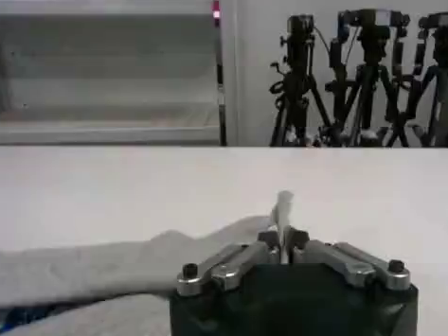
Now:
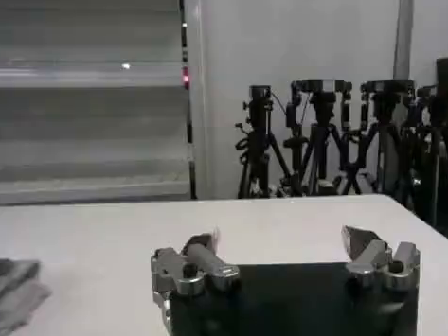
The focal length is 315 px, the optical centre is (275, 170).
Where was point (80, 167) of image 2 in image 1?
[106, 107]
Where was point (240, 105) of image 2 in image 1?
[276, 41]
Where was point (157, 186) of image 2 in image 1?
[184, 131]
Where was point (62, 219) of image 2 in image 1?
[76, 162]
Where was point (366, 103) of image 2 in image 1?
[422, 42]
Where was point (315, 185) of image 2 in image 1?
[357, 136]
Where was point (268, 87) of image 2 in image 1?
[311, 18]
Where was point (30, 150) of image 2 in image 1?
[57, 88]
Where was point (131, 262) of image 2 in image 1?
[145, 218]
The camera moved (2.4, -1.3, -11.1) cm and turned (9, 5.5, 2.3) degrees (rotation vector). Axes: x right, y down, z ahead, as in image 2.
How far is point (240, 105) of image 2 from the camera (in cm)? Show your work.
In image 1: (276, 41)
Lens distortion: small
With the camera's turn undone = (276, 41) rotated by (-9, -5.5, -2.3) degrees = (242, 96)
Disparity in y = 96 - 105 = -9 px, too small to triangulate
Estimated depth ≈ 161.6 cm
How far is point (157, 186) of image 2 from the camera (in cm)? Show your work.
In image 1: (184, 131)
Lens distortion: small
With the camera's turn undone = (184, 131) rotated by (-9, -5.5, -2.3) degrees = (150, 185)
Disparity in x = 150 - 157 = -7 px, too small to triangulate
Estimated depth ≈ 106.8 cm
